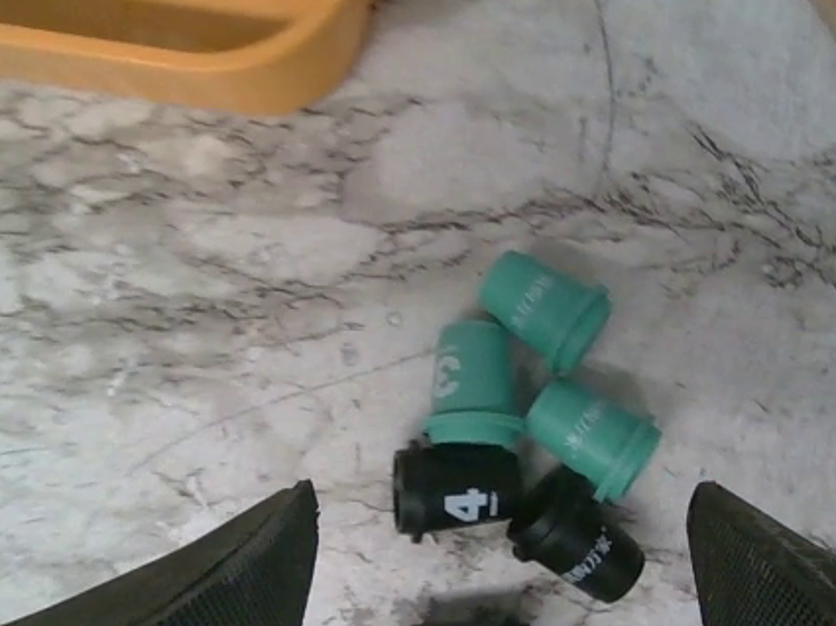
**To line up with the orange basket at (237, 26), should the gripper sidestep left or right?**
left

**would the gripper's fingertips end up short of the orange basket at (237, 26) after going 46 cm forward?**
no

